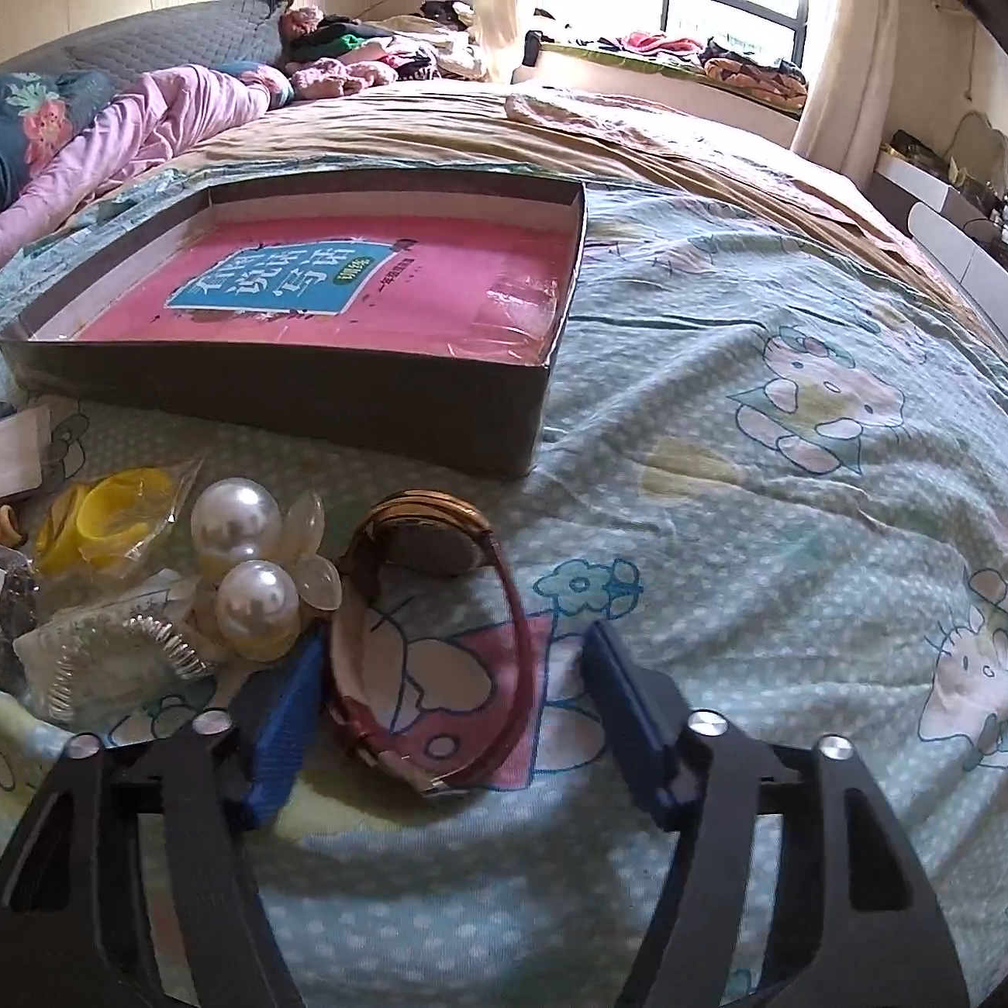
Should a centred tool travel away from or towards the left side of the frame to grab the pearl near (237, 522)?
towards

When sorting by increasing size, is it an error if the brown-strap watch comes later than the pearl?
no

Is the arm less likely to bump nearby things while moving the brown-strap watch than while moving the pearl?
no

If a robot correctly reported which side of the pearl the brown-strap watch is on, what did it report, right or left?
right

